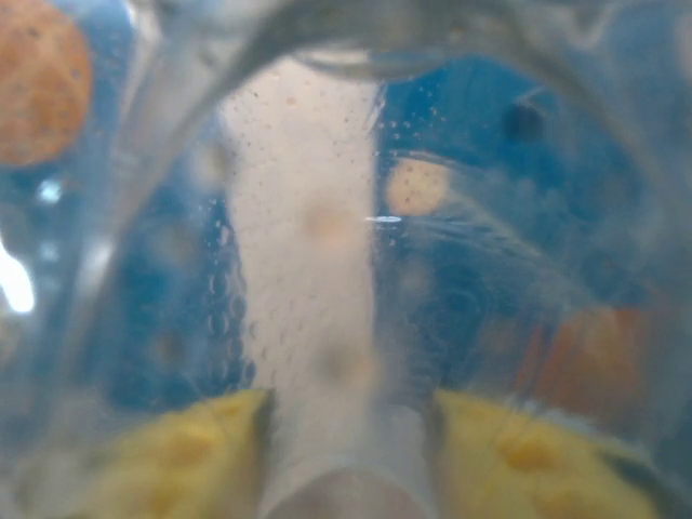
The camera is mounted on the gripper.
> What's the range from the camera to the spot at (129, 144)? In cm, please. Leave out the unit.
35.3
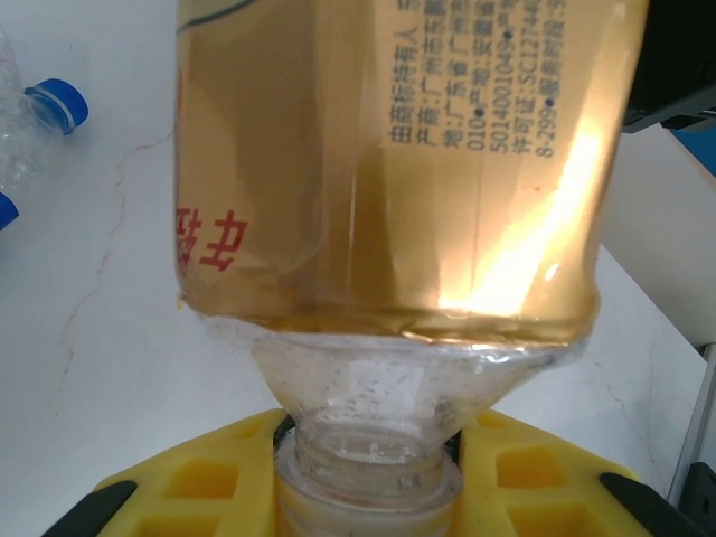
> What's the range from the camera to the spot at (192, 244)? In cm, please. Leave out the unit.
6.4
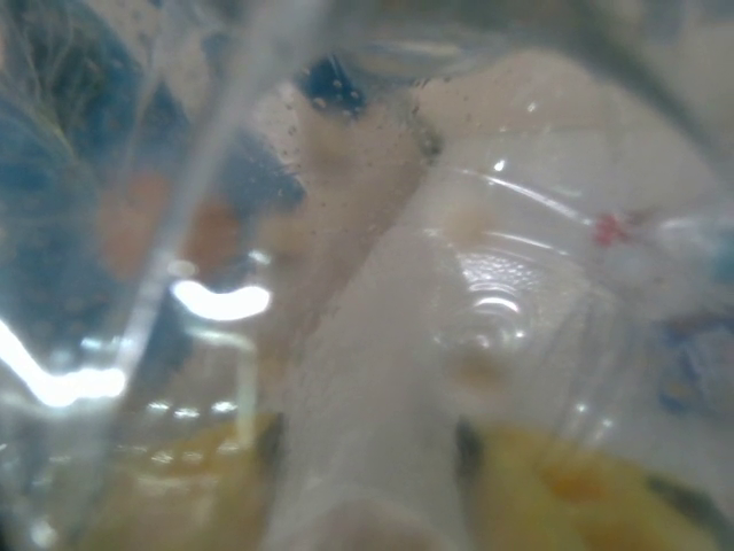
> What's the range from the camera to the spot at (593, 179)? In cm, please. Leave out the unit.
51.2
